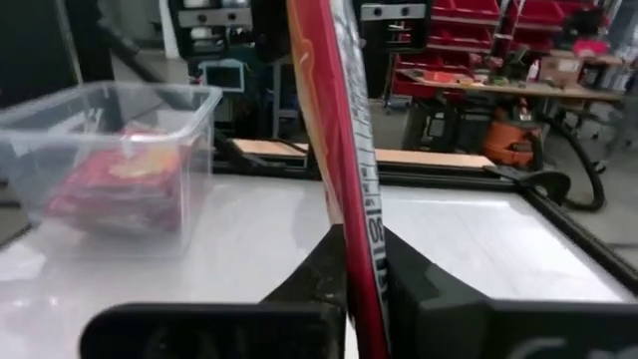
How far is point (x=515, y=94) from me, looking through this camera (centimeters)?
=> About 272.7 cm.
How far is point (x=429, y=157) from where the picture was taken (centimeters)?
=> About 69.3 cm.
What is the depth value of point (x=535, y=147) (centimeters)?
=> About 265.7 cm.
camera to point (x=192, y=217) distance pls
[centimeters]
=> About 40.6 cm.
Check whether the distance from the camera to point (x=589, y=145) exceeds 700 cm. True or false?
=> False.
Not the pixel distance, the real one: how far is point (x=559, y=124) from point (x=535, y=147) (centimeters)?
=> About 45.8 cm.
